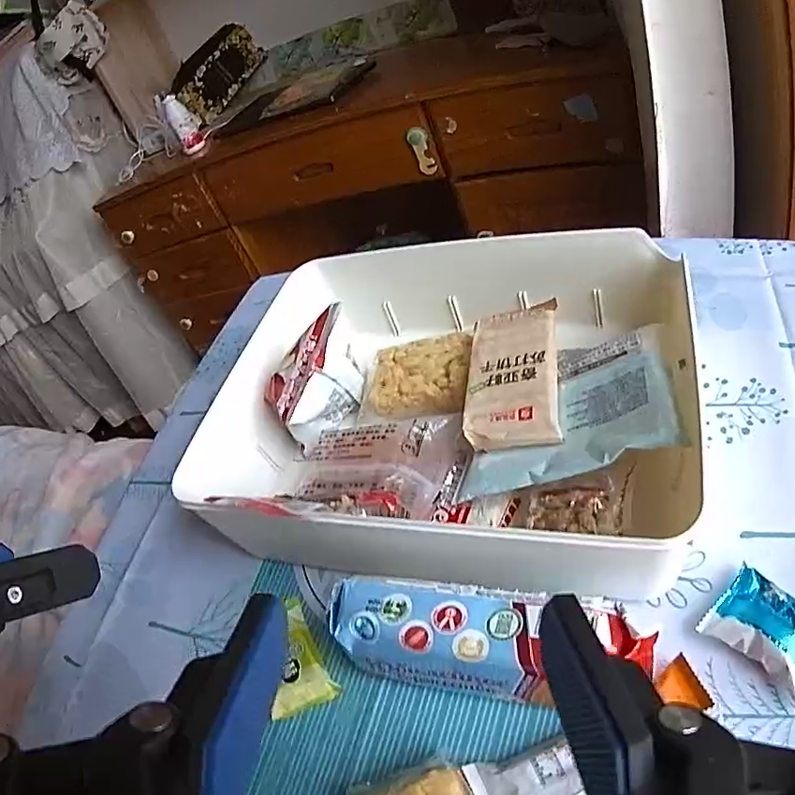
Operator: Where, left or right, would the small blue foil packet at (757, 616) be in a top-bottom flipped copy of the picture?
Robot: right
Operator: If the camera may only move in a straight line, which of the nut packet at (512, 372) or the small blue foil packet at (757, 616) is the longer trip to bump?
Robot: the nut packet
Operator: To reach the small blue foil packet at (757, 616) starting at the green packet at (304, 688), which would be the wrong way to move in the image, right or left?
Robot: left
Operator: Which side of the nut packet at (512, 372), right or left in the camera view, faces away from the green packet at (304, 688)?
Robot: right
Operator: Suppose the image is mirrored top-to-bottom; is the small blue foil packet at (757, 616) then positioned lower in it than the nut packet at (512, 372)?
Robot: no
